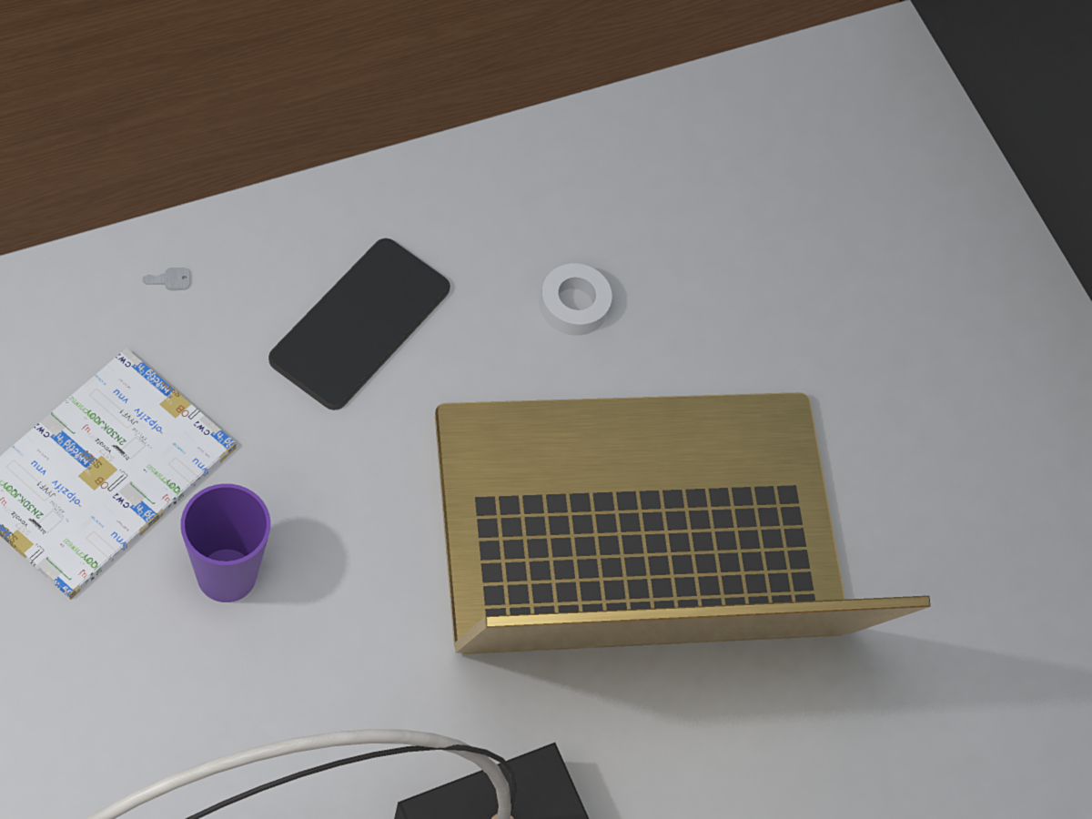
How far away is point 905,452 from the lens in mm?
1733

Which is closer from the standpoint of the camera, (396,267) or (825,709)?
(825,709)

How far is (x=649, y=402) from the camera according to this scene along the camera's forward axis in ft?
5.611

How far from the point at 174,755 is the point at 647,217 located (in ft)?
2.030

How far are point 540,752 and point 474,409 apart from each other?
0.304 m

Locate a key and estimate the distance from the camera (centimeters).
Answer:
(170, 278), 171.5 centimeters

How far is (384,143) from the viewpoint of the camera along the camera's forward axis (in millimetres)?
2617

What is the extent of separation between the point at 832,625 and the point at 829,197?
0.451 meters

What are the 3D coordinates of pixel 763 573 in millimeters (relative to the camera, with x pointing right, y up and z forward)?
(173, -130, 1651)

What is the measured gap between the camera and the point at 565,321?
1727 millimetres

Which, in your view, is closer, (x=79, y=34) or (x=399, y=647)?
(x=399, y=647)

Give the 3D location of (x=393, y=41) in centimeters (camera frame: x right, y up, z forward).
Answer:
(-19.7, 47.6, 269.1)

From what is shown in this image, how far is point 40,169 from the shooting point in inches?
99.82

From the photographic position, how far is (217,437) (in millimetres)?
1647

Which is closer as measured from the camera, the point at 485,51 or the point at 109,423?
the point at 109,423

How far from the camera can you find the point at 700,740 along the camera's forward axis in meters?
1.594

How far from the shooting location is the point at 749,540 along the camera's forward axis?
166.3 cm
